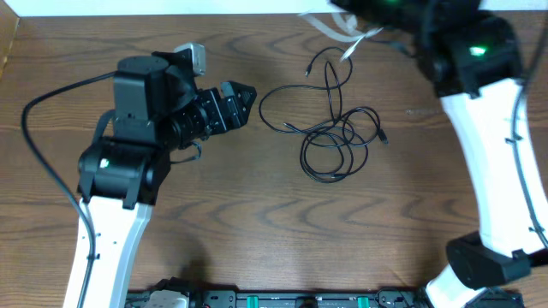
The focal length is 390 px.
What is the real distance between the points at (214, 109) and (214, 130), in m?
0.034
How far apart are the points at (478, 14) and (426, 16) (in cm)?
5.0
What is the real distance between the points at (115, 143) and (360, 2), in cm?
33.2
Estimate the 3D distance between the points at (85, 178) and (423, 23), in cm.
40.4
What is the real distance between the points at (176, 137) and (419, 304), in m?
0.517
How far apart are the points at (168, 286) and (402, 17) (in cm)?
57.5
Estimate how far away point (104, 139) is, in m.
0.440
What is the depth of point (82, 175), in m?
0.418
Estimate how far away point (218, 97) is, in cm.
53.8
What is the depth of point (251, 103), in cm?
59.7
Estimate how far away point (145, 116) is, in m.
0.445
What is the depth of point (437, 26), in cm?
40.4
